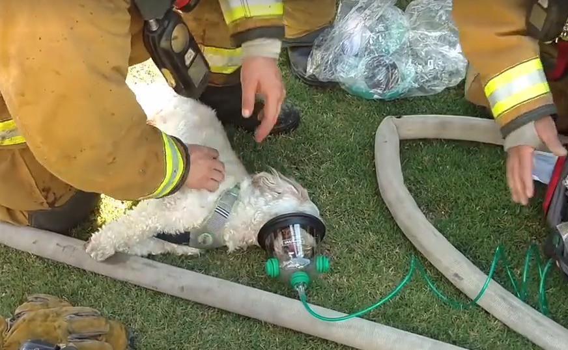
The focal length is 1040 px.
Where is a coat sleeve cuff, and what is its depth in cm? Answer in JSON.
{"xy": [528, 118], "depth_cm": 201.3}
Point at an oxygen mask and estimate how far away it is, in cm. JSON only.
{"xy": [294, 248], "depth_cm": 225.8}
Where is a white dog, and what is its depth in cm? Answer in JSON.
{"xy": [197, 202], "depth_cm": 229.6}
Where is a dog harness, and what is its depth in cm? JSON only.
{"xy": [209, 226], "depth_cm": 231.8}
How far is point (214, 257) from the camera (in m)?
2.386
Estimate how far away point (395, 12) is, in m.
2.774
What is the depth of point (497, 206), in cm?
239.9
